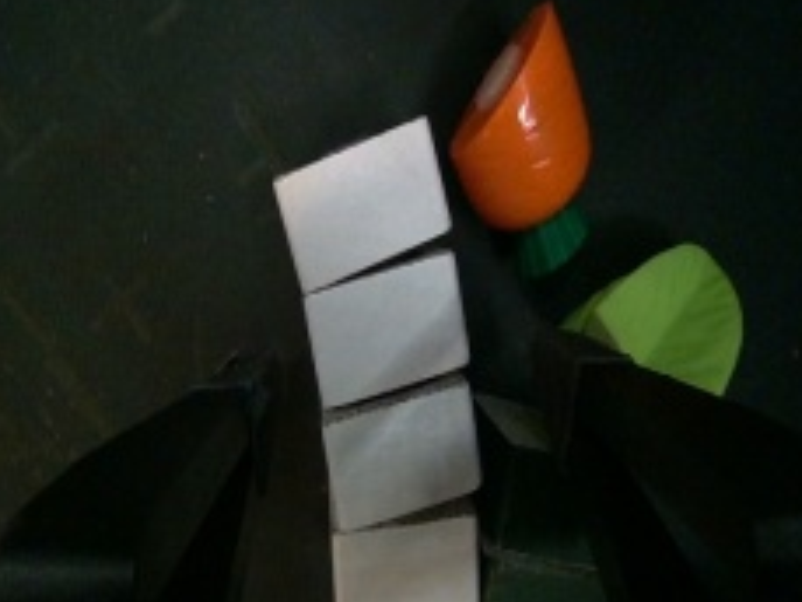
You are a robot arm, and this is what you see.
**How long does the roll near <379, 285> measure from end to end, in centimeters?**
Probably 3.6 centimeters.

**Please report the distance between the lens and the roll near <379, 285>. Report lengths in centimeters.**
It's roughly 13.4 centimeters from the lens.

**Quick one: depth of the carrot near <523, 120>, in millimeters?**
I'd estimate 140 millimeters.

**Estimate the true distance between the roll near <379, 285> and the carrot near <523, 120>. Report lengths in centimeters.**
About 4.8 centimeters, straight-line.

